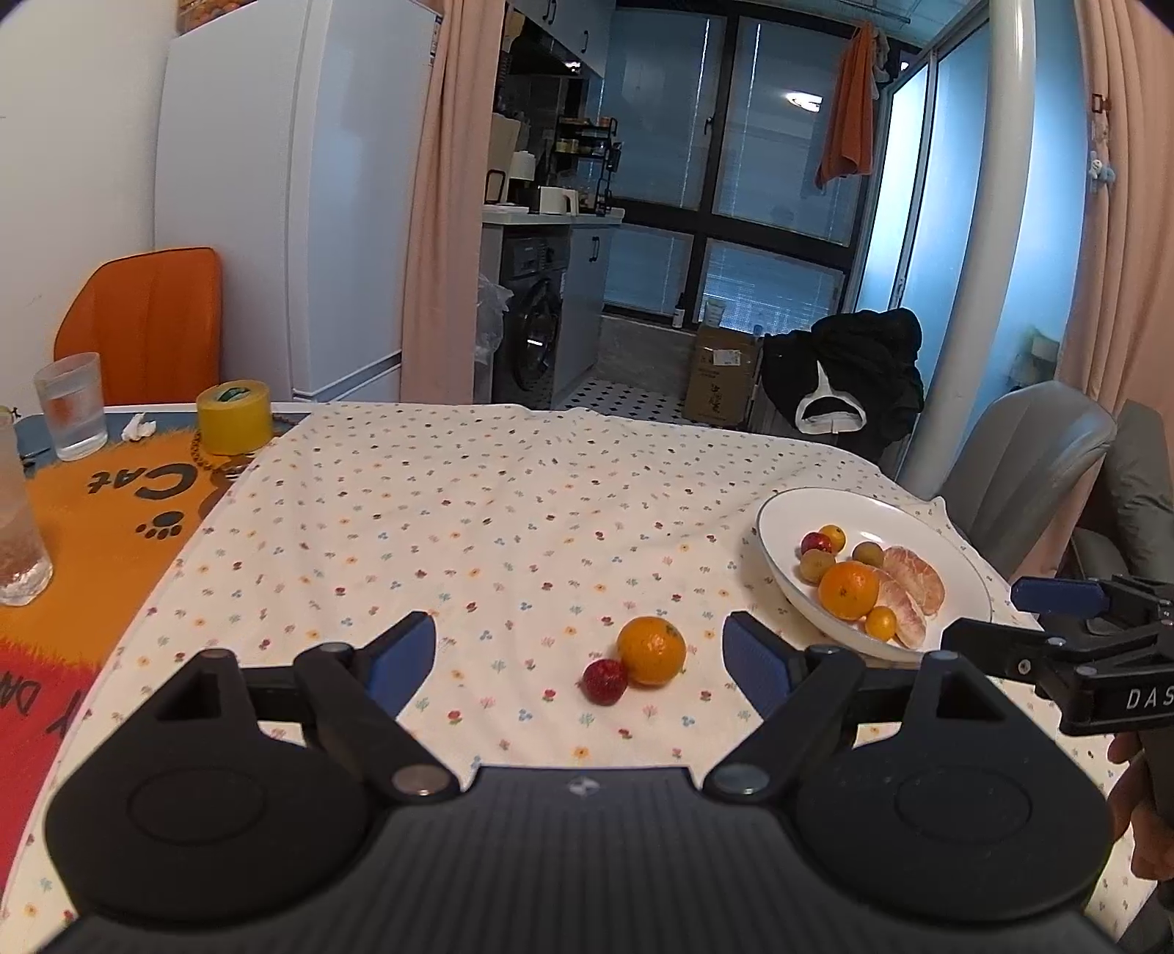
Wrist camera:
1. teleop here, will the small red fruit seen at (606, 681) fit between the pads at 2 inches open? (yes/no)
yes
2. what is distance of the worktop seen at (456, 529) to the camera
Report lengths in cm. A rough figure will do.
39 centimeters
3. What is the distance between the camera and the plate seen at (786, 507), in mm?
427 millimeters
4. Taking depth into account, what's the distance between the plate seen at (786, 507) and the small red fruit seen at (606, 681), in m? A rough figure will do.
0.23 meters
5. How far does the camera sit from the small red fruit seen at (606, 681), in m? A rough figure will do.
0.27 meters
